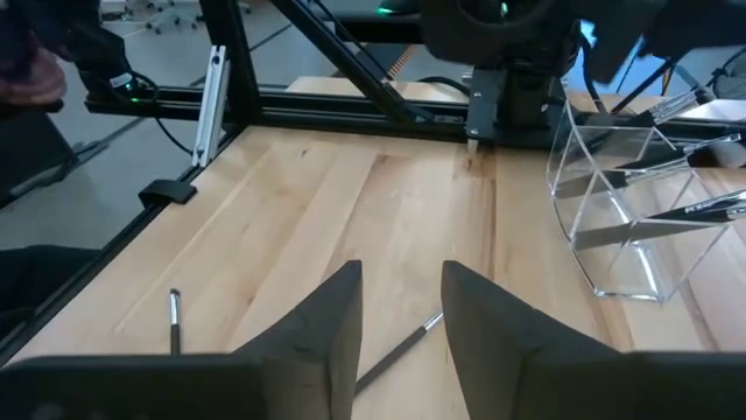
Question: How much distance separates the camera from the holder at pixel (x=638, y=252) (mm)? Reply in plain English.
Answer: The camera sees the holder at pixel (x=638, y=252) at a depth of 316 mm.

Question: gripper-frame offset to the silver ferrule at pixel (x=434, y=321) (mm)? Reply in plain English.
Answer: To bring the fingertips to the silver ferrule at pixel (x=434, y=321), the gripper must move 36 mm right, 115 mm down and 133 mm forward.

Question: What's the horizontal offset of the holder at pixel (x=638, y=252) from the tool tip in this view (mm)? Reply in plain English.
Answer: To line the gripper up with the holder at pixel (x=638, y=252), it needs to move 216 mm right.

